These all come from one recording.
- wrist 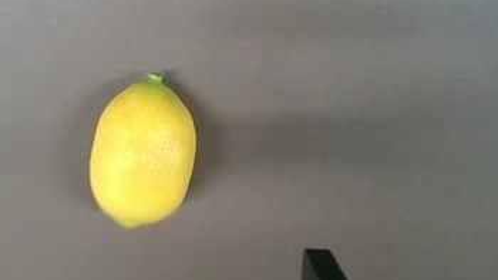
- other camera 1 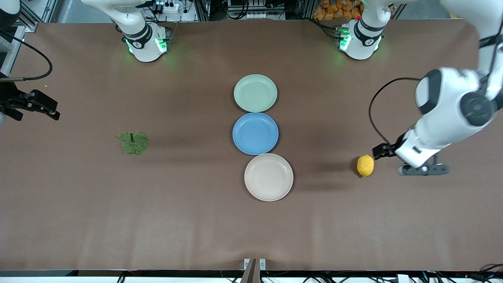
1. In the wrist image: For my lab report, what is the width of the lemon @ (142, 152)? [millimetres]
62
